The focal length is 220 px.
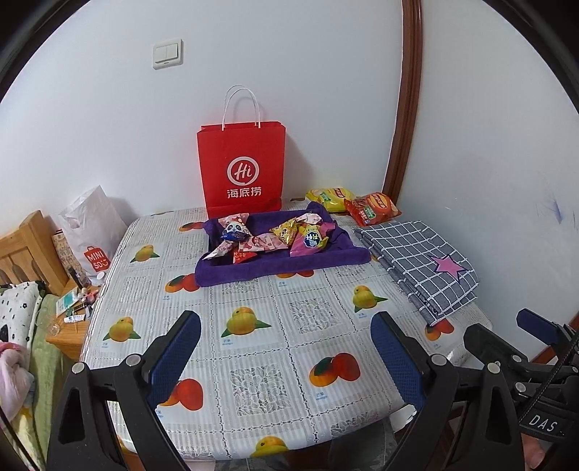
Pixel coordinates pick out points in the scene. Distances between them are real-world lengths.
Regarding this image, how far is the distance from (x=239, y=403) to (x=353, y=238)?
493mm

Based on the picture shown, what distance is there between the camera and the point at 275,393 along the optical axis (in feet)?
0.904

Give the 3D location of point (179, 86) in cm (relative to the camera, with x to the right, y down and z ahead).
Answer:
(-30.1, -46.6, 44.6)

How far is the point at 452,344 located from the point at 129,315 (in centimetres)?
65.2

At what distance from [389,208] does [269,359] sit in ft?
1.963

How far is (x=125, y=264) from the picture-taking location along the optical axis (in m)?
0.469

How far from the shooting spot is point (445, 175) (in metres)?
0.561

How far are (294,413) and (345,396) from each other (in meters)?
0.080

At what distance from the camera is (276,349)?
335mm

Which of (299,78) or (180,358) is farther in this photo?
(299,78)

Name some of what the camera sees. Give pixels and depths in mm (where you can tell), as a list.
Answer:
- red paper bag (241, 170): 555 mm
- yellow chip bag (328, 198): 691 mm
- purple tray (224, 274): 440 mm
- white shop bag (91, 232)
- pink star (449, 267): 468 mm
- table (290, 326): 372 mm

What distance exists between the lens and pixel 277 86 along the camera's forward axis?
52.5cm

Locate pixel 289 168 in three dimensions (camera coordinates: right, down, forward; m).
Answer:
(0.012, -0.280, 0.715)

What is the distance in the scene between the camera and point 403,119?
0.635m

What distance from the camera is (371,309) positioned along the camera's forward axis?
15.92 inches

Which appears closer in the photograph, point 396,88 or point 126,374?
point 126,374

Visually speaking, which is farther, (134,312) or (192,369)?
(134,312)

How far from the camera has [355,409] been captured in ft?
0.828
